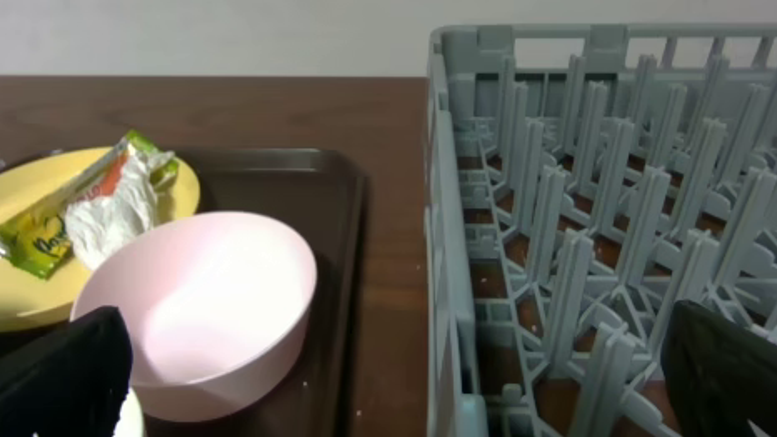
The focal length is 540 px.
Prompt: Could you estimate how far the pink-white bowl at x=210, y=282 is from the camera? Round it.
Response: 31 cm

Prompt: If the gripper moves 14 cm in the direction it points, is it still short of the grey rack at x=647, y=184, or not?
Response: Yes

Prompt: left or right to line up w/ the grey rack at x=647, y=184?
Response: Right

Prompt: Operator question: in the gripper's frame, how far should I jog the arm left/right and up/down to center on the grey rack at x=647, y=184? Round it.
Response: Right: 13 cm / down: 6 cm

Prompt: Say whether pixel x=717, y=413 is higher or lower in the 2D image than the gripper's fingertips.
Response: Lower

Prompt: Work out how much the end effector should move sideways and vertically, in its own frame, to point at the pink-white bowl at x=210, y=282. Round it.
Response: Left: 10 cm / down: 13 cm

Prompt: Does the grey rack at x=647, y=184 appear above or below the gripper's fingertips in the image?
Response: Above

